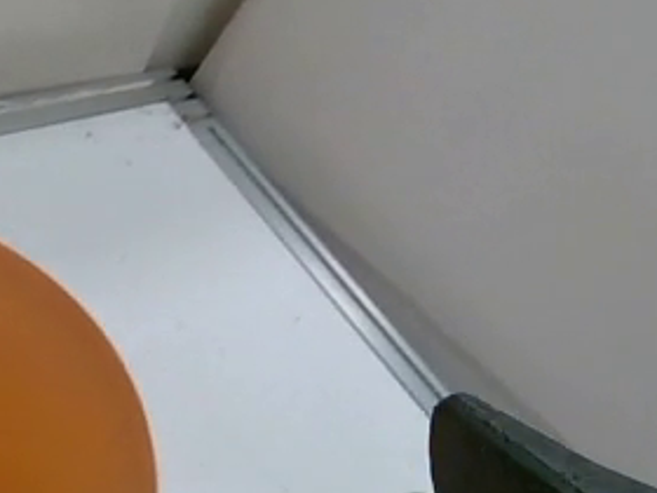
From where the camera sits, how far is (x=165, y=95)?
95.0cm

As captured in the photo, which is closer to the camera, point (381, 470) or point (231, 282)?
point (381, 470)

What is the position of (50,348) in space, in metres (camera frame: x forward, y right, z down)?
(0.393, -0.123, 0.045)

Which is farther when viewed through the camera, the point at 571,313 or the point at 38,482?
the point at 571,313

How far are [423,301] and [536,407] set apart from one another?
0.14m

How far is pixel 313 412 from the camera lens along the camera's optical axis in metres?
0.75

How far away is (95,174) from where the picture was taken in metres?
0.80

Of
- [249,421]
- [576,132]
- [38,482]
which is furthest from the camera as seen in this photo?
[576,132]

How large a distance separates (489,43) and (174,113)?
1.008 feet

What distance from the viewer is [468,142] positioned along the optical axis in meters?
0.84

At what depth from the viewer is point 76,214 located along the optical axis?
756mm

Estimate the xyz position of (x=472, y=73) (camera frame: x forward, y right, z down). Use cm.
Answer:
(82.9, 12.0, -14.7)

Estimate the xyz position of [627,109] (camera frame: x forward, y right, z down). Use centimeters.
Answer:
(76.2, 22.8, -10.4)

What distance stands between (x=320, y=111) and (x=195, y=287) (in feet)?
0.82

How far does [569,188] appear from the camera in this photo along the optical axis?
799 mm

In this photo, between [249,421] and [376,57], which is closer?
[249,421]

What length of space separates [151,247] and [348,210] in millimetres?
231

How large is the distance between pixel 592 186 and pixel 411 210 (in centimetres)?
16.7

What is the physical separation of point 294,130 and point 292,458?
1.218 ft

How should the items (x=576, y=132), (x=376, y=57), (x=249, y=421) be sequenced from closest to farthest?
1. (x=249, y=421)
2. (x=576, y=132)
3. (x=376, y=57)

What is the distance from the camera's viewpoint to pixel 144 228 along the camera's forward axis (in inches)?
30.96

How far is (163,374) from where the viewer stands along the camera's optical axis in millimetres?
693

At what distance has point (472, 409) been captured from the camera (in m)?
0.14
